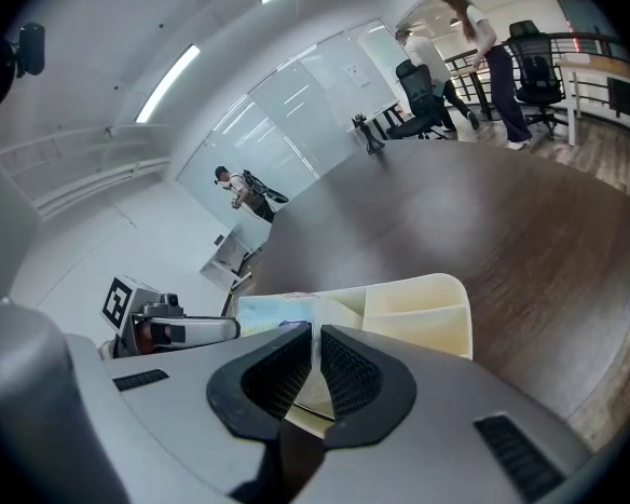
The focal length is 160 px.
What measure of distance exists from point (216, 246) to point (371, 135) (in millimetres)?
3124

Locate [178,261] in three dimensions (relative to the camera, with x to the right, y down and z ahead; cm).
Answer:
(-218.3, 17.6, 217.1)

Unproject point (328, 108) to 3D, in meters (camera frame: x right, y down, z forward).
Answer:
(0.237, -2.519, 2.280)

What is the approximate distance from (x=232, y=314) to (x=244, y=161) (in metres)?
2.69

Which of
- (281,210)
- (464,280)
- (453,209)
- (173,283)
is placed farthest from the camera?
(173,283)

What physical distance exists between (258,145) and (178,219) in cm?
199.6

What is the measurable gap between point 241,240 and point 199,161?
1.86 metres

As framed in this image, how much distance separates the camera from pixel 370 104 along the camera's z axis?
0.52 meters

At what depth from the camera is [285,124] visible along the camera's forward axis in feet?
7.82

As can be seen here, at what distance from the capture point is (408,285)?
11.8 centimetres

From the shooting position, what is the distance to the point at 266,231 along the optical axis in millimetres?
3476

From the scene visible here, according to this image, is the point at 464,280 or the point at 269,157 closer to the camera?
the point at 464,280

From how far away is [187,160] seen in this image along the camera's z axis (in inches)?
94.83

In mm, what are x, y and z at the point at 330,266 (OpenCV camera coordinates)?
(35, 31, 360)

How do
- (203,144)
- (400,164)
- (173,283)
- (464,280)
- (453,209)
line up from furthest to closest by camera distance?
(203,144)
(173,283)
(400,164)
(453,209)
(464,280)

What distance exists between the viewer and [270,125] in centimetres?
236.1

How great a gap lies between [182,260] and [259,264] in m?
1.31

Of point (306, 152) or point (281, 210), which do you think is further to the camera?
point (306, 152)

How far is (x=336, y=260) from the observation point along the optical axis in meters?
0.36

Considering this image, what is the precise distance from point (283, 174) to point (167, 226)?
229.5cm

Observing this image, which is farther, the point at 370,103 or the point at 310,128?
the point at 310,128

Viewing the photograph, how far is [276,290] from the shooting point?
43.4 centimetres

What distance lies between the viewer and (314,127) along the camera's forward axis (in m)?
2.47
